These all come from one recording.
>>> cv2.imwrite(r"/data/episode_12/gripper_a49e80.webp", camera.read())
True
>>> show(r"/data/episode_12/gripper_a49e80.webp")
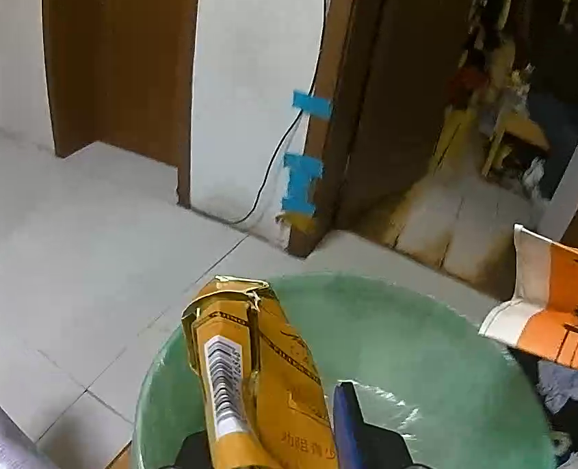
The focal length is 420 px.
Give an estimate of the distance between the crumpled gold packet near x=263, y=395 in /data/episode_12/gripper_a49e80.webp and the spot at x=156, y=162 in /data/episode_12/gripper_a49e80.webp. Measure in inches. Around 75.3 in
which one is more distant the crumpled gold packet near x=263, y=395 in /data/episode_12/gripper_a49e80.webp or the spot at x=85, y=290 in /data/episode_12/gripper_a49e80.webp The spot at x=85, y=290 in /data/episode_12/gripper_a49e80.webp
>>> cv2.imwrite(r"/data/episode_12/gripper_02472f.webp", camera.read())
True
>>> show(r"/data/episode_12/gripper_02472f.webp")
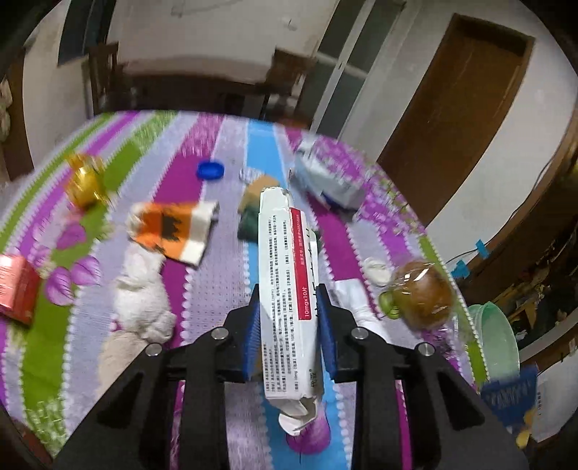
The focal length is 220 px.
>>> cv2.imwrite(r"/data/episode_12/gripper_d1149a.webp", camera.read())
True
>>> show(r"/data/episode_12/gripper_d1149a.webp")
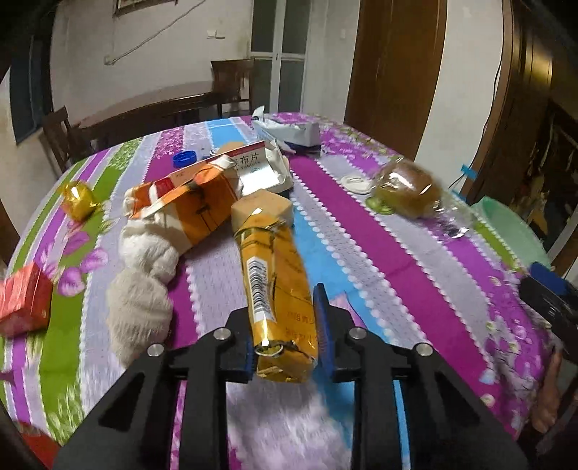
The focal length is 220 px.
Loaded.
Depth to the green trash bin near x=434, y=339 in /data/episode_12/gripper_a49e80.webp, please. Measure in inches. Around 11.1 in
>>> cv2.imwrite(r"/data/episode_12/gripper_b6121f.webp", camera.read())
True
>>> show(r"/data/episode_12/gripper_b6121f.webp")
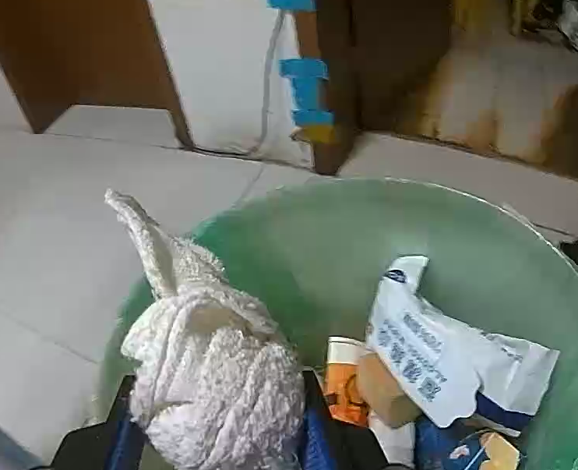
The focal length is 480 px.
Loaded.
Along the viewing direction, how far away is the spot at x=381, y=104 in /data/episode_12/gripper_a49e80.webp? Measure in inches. Around 54.9 in
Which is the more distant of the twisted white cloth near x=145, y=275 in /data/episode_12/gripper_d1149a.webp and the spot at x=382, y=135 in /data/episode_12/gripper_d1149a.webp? The spot at x=382, y=135 in /data/episode_12/gripper_d1149a.webp
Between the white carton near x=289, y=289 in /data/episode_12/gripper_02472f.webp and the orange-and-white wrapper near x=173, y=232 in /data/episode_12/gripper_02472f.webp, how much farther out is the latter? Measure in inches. Around 3.5 in
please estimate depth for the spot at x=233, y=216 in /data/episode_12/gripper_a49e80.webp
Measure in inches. Around 58.9 in
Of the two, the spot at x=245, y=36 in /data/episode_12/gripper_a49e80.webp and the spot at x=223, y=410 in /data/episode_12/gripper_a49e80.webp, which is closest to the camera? The spot at x=223, y=410 in /data/episode_12/gripper_a49e80.webp
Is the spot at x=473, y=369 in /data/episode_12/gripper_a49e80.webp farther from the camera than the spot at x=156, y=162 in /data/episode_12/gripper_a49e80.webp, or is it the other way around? The spot at x=156, y=162 in /data/episode_12/gripper_a49e80.webp
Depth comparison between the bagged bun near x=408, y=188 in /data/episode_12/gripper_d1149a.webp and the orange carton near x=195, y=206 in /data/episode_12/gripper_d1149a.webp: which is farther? The bagged bun
